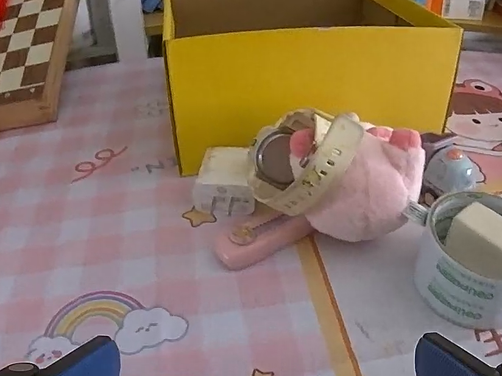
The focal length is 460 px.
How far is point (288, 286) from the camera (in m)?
0.282
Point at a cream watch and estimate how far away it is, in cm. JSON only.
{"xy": [298, 168], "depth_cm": 26.9}
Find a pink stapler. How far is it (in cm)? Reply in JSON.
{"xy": [261, 241], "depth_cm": 29.2}
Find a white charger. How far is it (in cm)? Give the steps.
Location: (221, 180)
Endpoints: (194, 184), (248, 180)
Size in pixels = √((248 − 194)² + (184 − 180)²) = 54 px
Actual size ≈ 3.8 cm
Depth = focal length × actual size ÷ size in pixels = 460 × 3.8 ÷ 54 = 32.4 cm
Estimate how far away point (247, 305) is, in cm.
27.0
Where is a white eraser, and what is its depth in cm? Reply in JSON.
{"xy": [487, 241], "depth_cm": 25.5}
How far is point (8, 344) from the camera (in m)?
0.243
